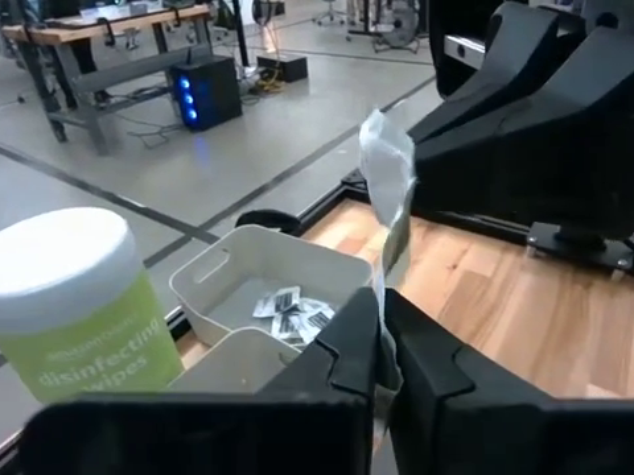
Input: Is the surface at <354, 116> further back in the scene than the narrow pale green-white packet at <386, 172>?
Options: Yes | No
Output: Yes
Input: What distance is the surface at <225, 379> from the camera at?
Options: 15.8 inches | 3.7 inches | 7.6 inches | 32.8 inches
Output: 15.8 inches
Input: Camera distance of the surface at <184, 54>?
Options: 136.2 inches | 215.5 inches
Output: 136.2 inches
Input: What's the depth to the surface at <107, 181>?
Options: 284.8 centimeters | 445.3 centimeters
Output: 284.8 centimeters
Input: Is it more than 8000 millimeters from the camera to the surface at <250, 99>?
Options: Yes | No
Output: No
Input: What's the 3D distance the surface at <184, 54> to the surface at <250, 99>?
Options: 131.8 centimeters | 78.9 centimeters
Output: 78.9 centimeters
